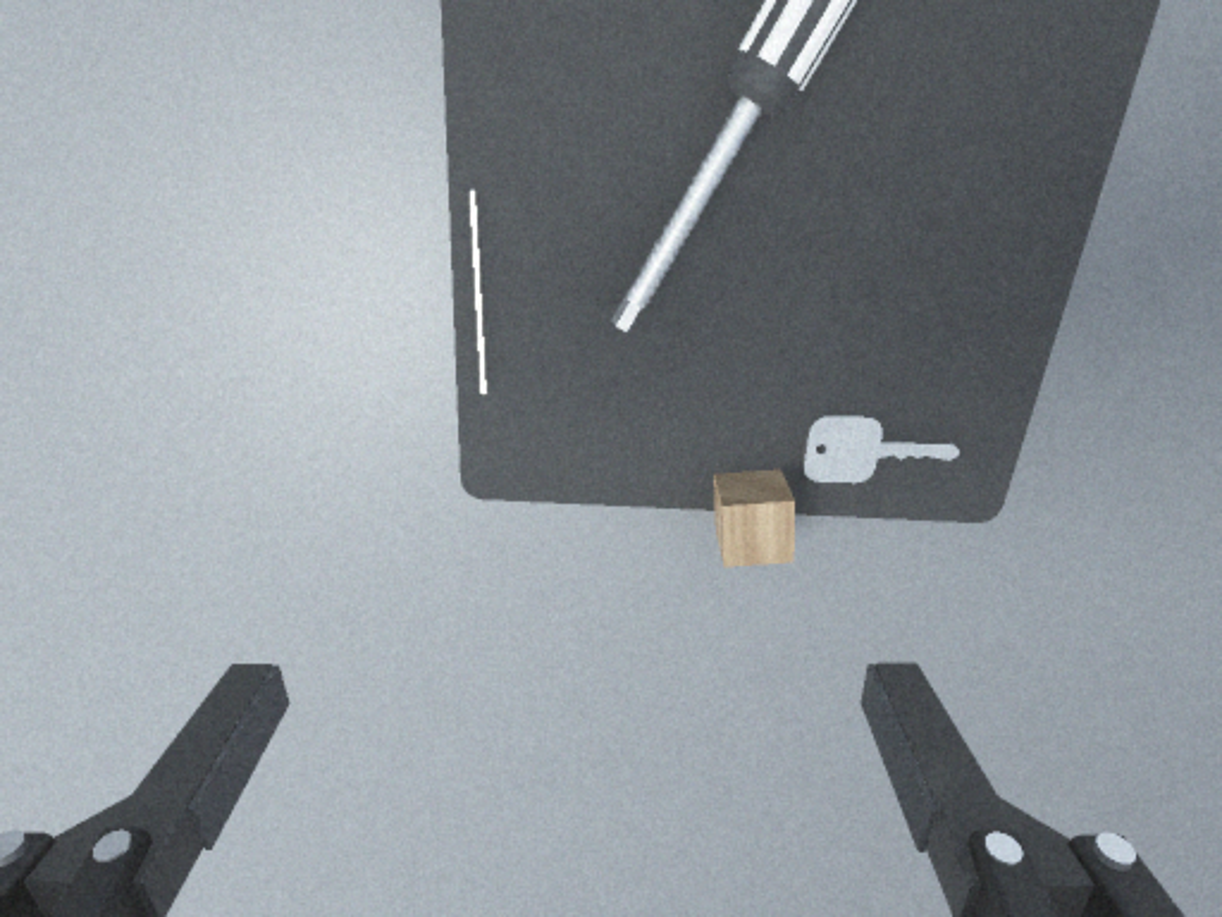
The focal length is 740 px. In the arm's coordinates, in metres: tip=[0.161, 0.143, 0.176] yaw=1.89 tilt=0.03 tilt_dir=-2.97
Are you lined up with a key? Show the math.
Key: pixel (858, 447)
Where the gripper would land: (594, 407)
Gap right in the picture ≈ 0.097 m
Gap up in the picture ≈ -0.015 m
Picture right, in the arm's axes = (cos(yaw), sin(yaw)) = (cos(1.89), sin(1.89)) = (-0.314, 0.949)
Picture up, in the arm's axes = (-sin(yaw), cos(yaw)) = (-0.949, -0.314)
Move = gap right · picture right + gap up · picture up = 0.097 · (-0.314, 0.949) + (-0.015) · (-0.949, -0.314) = (-0.016, 0.097) m
New position = tip + move = (0.161, 0.143) + (-0.016, 0.097) = (0.145, 0.240) m
Distance to move = √((-0.016)² + 0.097²) = 0.098 m
Lined up (within 0.02 m)? 0.098 ≥ 0.02, so no
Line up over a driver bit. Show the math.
Driver bit: pixel (478, 290)
Where the gripper would land: (594, 407)
Gap right in the picture ≈ -0.038 m
Gap up in the picture ≈ 0.044 m
Picture right, in the arm's axes = (cos(yaw), sin(yaw)) = (cos(1.89), sin(1.89)) = (-0.314, 0.949)
Picture up, in the arm's axes = (-sin(yaw), cos(yaw)) = (-0.949, -0.314)
Move = gap right · picture right + gap up · picture up = -0.038 · (-0.314, 0.949) + 0.044 · (-0.949, -0.314) = (-0.030, -0.050) m
New position = tip + move = (0.161, 0.143) + (-0.030, -0.050) = (0.131, 0.093) m
Distance to move = √((-0.030)² + (-0.050)²) = 0.058 m
Lined up already (within 0.02 m)? 0.058 ≥ 0.02, so no
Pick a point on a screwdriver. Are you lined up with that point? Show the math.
Screwdriver: pixel (760, 87)
Where the gripper would land: (594, 407)
Gap right in the picture ≈ 0.049 m
Gap up in the picture ≈ 0.104 m
Picture right, in the arm's axes = (cos(yaw), sin(yaw)) = (cos(1.89), sin(1.89)) = (-0.314, 0.949)
Picture up, in the arm's axes = (-sin(yaw), cos(yaw)) = (-0.949, -0.314)
Move = gap right · picture right + gap up · picture up = 0.049 · (-0.314, 0.949) + 0.104 · (-0.949, -0.314) = (-0.114, 0.014) m
New position = tip + move = (0.161, 0.143) + (-0.114, 0.014) = (0.047, 0.157) m
Distance to move = √((-0.114)² + 0.014²) = 0.115 m
Lined up (within 0.02 m)? 0.115 ≥ 0.02, so no
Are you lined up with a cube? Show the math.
Cube: pixel (755, 519)
Where the gripper would land: (594, 407)
Gap right in the picture ≈ 0.058 m
Gap up in the picture ≈ -0.033 m
Picture right, in the arm's axes = (cos(yaw), sin(yaw)) = (cos(1.89), sin(1.89)) = (-0.314, 0.949)
Picture up, in the arm's axes = (-sin(yaw), cos(yaw)) = (-0.949, -0.314)
Move = gap right · picture right + gap up · picture up = 0.058 · (-0.314, 0.949) + (-0.033) · (-0.949, -0.314) = (0.013, 0.065) m
New position = tip + move = (0.161, 0.143) + (0.013, 0.065) = (0.174, 0.208) m
Distance to move = √(0.013² + 0.065²) = 0.066 m
Lined up (within 0.02 m)? 0.066 ≥ 0.02, so no
